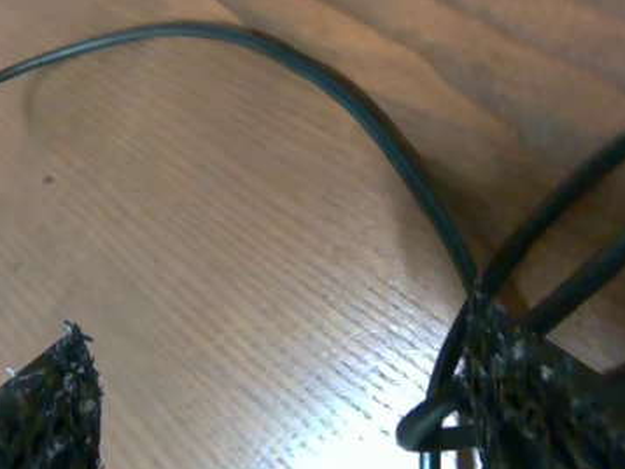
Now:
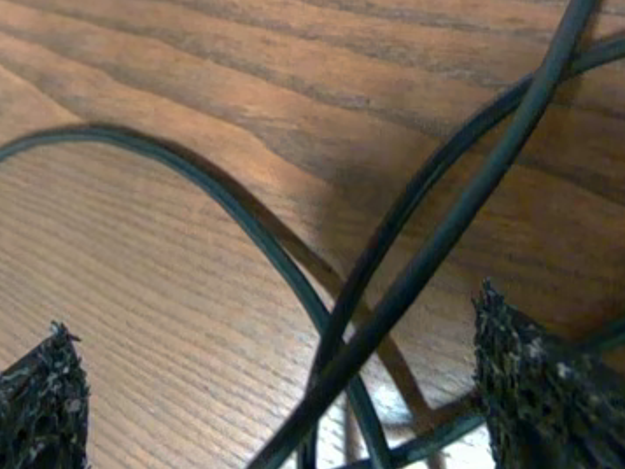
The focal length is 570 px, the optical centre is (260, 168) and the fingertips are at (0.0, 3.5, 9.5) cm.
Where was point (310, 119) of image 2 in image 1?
[494, 56]
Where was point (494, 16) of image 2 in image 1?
out of view
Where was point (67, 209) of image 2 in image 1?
[202, 100]
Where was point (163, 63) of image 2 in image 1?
out of view
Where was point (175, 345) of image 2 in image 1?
[300, 251]
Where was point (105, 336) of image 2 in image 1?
[225, 230]
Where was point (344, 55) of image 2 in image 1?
out of view
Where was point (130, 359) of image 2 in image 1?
[248, 256]
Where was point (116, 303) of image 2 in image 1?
[242, 201]
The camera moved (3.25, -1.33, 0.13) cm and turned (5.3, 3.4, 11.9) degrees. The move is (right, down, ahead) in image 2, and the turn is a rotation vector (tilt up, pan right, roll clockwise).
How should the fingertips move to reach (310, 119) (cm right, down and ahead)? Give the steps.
Same point in image 1: (494, 56)
Lens distortion: small
Without the rotation = (494, 56) rotated by (-5.3, -3.4, -11.9) degrees = (431, 71)
Disparity in x = 431 - 310 = 121 px
Pixels from centre = 431 - 260 = 171 px
Depth = (focal length * move right - pixels from centre * move ahead) / disparity = (570 * 3.25 - 171 * 0.13) / 121 = (1852.5 - 22.23) / 121 = 1830.27 / 121 = 15.1 cm
Right of the camera = (x - centre x) * depth / focal length = (310 - 260) * 15.1 / 570 = 1.3 cm
Down from the camera = (y - centre y) * depth / focal length = (119 - 168) * 15.1 / 570 = -1.3 cm
From the fingertips = (right, down, depth) - fingertips = (1.3, -1.3, 15.1) - (0.0, 3.5, 9.5) = (1.3, -4.8, 5.6) cm
Is that point where the fingertips would close? no
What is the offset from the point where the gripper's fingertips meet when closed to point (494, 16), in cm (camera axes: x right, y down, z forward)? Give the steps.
Same point in image 1: out of view, so can't triangulate
Estimated depth: about 12.9 cm
Right of the camera = (x - centre x) * depth / focal length = (494 - 260) * 12.9 / 570 = 5.3 cm
Down from the camera = (y - centre y) * depth / focal length = (16 - 168) * 12.9 / 570 = -3.4 cm
From the fingertips = (right, down, depth) - fingertips = (5.3, -3.4, 12.9) - (0.0, 3.5, 9.5) = (5.3, -6.9, 3.4) cm
Is that point where the fingertips would close? no
